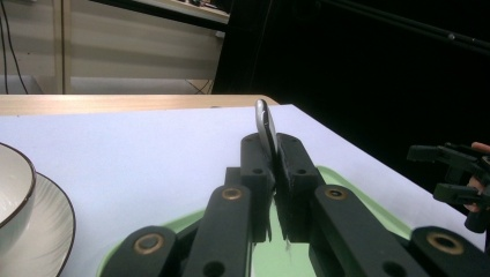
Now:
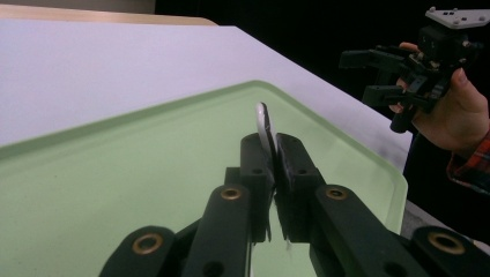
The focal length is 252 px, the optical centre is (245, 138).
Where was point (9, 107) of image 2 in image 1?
[133, 194]
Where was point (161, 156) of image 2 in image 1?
hidden
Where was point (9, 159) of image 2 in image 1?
hidden
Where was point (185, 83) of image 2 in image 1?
hidden
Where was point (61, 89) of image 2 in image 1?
[166, 176]
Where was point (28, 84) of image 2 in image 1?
[144, 172]
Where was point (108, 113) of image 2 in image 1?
[200, 201]
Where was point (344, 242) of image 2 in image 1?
on the gripper
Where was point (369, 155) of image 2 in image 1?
hidden
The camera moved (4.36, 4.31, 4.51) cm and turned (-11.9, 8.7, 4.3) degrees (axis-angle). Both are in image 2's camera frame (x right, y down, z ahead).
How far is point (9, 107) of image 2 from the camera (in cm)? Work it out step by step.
Match in image 1: (133, 194)
Lens distortion: small
Without the rotation = (133, 194) rotated by (11.9, -8.7, -4.3) degrees = (90, 153)
Disparity in x = 90 - 9 = 81 px
Pixels from centre = 90 - 245 = -155 px
Depth = (focal length * move right - pixels from centre * move ahead) / disparity = (252 * 4.36 - (-155) * 4.51) / 81 = (1098.72 - (-699.05)) / 81 = 1797.77 / 81 = 22.2 cm
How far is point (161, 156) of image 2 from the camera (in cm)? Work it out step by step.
Match in image 1: hidden, so can't triangulate
Estimated depth ~ 23.0 cm
